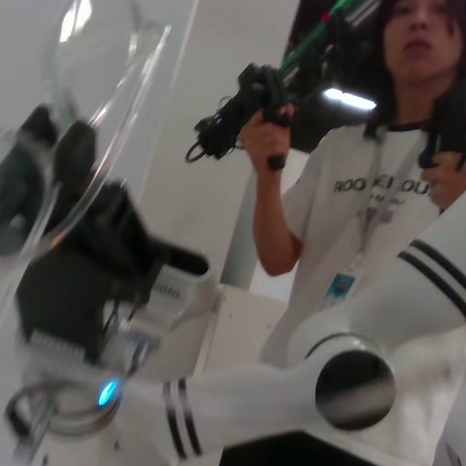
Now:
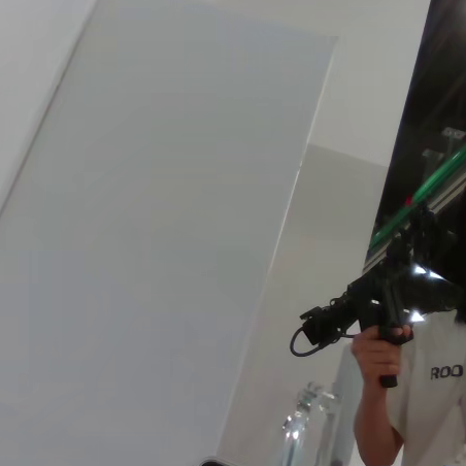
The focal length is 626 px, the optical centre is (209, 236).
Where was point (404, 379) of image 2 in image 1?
[309, 190]
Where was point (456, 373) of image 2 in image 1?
[358, 187]
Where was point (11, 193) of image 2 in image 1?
out of view
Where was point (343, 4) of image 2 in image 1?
out of view
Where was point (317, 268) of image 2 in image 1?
[228, 83]
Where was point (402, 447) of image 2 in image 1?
[300, 255]
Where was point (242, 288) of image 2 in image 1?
[148, 93]
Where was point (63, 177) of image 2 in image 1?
out of view
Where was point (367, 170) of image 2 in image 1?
out of view
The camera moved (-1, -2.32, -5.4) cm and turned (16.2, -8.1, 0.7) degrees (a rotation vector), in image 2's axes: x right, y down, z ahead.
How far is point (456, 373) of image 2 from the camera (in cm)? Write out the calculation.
Match in image 1: (358, 187)
Lens distortion: small
Without the rotation = (358, 187) rotated by (-16.2, 8.1, -0.7) degrees = (460, 366)
Disparity in y = 366 - 373 = -7 px, too small to triangulate
Estimated depth ≈ 110.6 cm
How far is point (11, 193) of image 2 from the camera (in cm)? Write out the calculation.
Match in image 1: out of view, so can't triangulate
Estimated depth ≈ 91.5 cm
